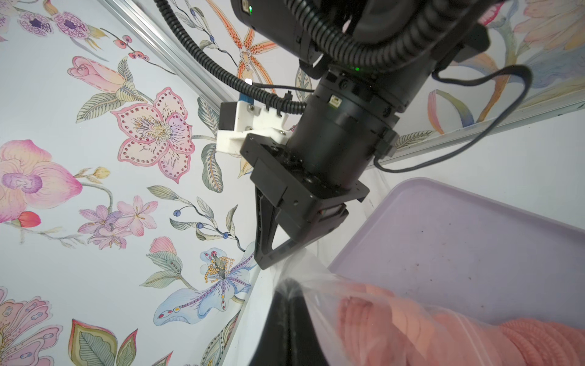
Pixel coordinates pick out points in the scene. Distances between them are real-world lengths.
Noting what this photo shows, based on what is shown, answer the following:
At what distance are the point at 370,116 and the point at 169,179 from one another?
0.397m

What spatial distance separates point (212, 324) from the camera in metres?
0.386

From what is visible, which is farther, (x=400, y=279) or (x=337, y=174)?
(x=400, y=279)

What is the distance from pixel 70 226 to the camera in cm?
29.8

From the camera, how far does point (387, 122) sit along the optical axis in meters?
0.110

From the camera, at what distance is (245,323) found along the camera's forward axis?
36.0 centimetres

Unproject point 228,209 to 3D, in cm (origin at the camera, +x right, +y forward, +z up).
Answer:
(-13.6, 45.4, -6.4)

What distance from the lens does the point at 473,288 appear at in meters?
0.176

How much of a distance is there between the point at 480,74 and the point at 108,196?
576mm

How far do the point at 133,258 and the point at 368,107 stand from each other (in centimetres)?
40.6

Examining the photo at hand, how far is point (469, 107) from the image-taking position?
0.309 meters

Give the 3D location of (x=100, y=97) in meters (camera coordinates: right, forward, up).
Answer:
(-0.326, 0.353, 0.131)

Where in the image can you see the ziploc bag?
(363, 305)

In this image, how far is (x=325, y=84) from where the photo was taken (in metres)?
0.118

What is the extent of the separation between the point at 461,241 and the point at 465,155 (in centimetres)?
10.9

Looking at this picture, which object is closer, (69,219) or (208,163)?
(69,219)

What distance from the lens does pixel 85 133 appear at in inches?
13.03
